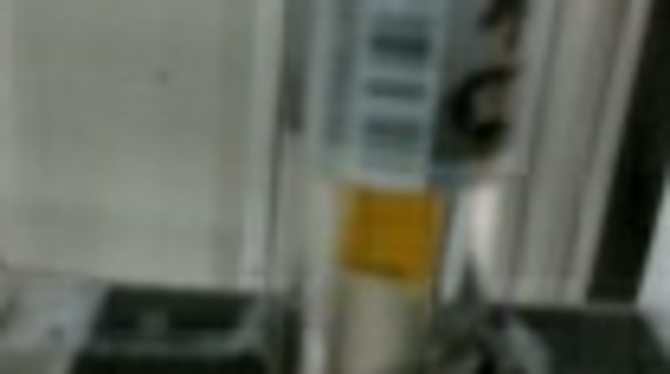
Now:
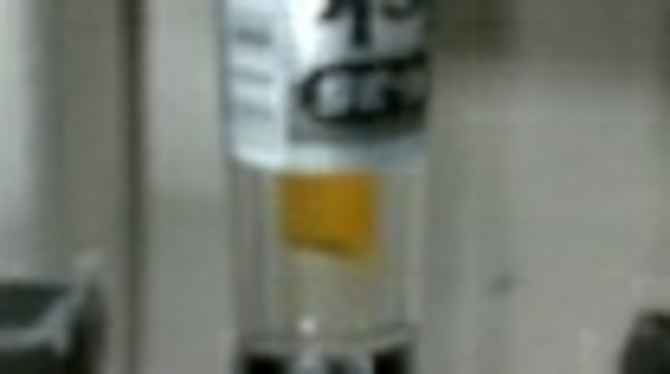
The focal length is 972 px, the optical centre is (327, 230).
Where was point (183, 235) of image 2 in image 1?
[7, 61]
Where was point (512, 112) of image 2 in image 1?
out of view
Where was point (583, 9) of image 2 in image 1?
out of view
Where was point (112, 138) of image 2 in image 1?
out of view
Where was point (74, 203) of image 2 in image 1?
out of view
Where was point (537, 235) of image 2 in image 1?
[174, 56]
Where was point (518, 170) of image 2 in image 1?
[162, 25]
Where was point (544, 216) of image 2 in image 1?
[176, 47]
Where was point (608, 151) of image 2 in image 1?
[200, 15]
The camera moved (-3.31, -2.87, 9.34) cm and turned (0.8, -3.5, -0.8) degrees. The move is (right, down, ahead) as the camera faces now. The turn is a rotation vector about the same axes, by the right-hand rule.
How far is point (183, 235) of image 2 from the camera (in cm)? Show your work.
In image 1: (7, 61)
Lens distortion: small
With the camera's turn undone = (7, 61) rotated by (-0.8, 3.5, 0.8) degrees = (74, 74)
Disparity in y = 74 - 235 = -161 px
Pixels from centre = 74 - 230 = -156 px
Depth = (focal length × move down - pixels from centre × move ahead) / disparity = (972 × (-2.87) - (-156) × 9.34) / (-161) = (-2789.64 - (-1457.04)) / (-161) = -1332.6 / (-161) = 8.3 cm
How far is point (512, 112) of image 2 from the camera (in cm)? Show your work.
In image 1: out of view, so can't triangulate
Estimated depth ≈ 7.7 cm
